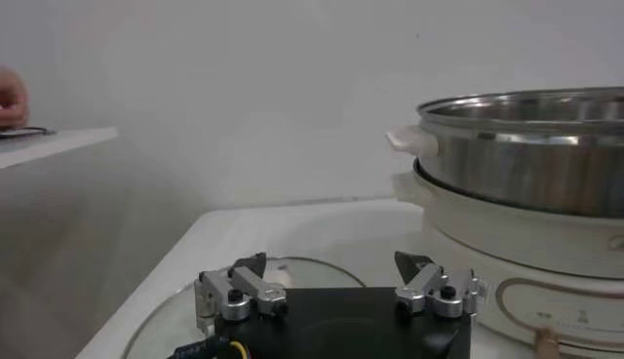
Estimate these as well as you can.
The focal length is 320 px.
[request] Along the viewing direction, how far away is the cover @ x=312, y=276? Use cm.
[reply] 44.9
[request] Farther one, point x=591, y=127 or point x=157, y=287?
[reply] point x=157, y=287
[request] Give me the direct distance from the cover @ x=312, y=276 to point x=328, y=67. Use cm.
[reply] 40.0
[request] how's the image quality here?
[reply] a bit soft and dim, but readable
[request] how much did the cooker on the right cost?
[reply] can't tell from the photo
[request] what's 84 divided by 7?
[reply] it's 12
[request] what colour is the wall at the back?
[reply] It's a plain light grey or off-white.
